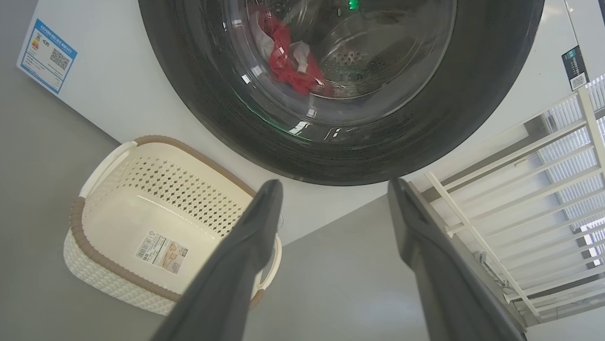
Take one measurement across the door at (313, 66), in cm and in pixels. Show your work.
Physical size: about 48.2 cm
Edge pixels: (160, 66), (523, 66)
Apparent size = 523 - 160 = 363 px
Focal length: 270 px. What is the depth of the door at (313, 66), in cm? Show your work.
Distance from the camera = focal length * physical size / apparent size = 270 * 48.2 / 363 = 35.9 cm
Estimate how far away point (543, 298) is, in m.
2.198
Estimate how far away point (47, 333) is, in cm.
33.2
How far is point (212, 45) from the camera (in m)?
0.370
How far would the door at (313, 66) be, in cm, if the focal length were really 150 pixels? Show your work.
Distance from the camera = focal length * physical size / apparent size = 150 * 48.2 / 363 = 19.9 cm
